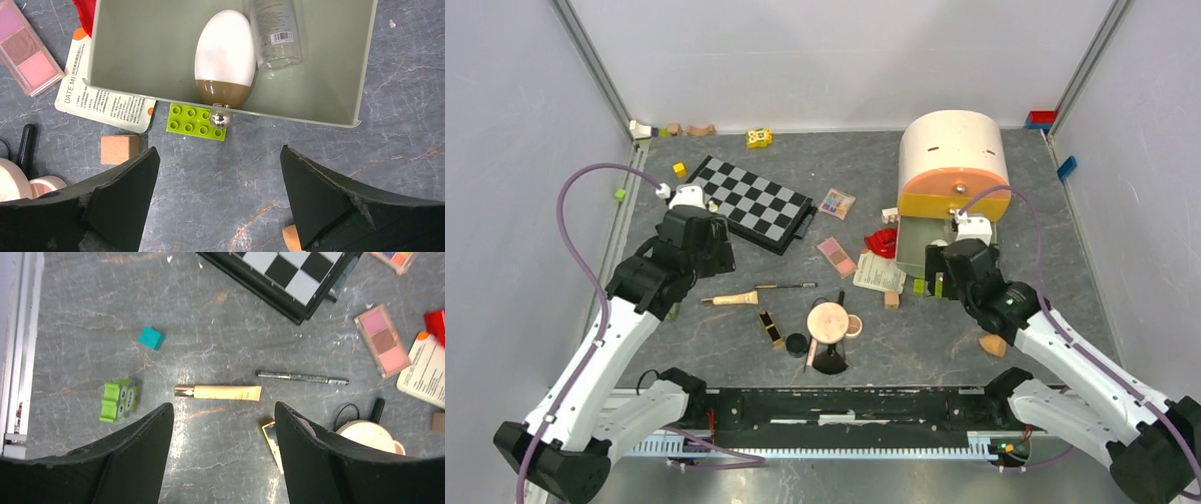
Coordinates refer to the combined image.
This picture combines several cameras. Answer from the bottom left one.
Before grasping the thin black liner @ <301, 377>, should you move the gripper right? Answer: Yes.
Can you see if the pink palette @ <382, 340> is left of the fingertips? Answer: No.
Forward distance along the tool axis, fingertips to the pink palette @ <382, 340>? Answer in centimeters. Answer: 18.2 centimeters.
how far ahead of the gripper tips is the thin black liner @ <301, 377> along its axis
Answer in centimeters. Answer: 13.7 centimeters.
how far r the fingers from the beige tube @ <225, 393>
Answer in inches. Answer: 7.1 inches.
